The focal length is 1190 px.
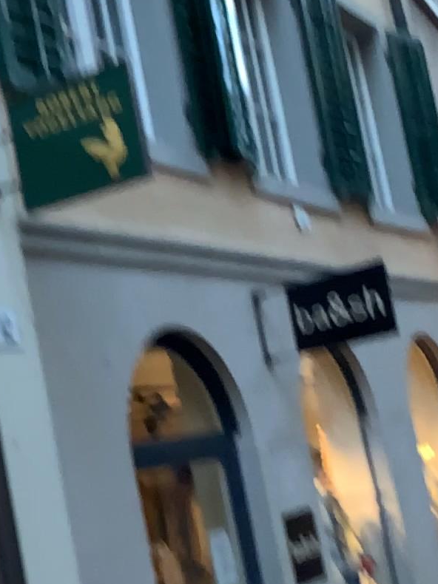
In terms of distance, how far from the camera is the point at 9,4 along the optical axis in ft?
15.6

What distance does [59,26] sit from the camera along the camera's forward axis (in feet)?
15.6

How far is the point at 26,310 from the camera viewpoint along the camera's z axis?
4.76 m

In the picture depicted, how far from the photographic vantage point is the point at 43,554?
4.46m
